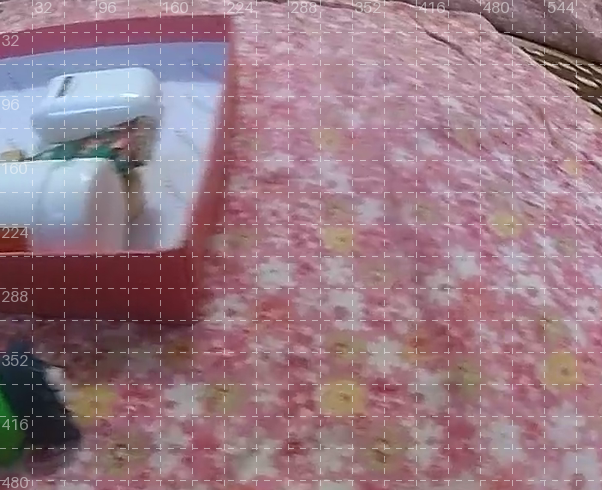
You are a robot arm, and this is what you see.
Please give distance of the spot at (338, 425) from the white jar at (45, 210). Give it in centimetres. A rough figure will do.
approximately 10 centimeters

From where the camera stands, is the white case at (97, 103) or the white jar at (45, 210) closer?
the white jar

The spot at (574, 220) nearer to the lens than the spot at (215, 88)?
yes

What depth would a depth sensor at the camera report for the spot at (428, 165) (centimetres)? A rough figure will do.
approximately 20 centimeters

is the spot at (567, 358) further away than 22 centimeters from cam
no

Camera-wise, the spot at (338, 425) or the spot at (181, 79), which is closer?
the spot at (338, 425)

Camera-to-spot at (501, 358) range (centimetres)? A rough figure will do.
approximately 14 centimeters

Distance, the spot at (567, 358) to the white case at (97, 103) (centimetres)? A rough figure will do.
approximately 20 centimeters

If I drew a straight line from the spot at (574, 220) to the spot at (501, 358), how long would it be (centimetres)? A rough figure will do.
approximately 10 centimeters

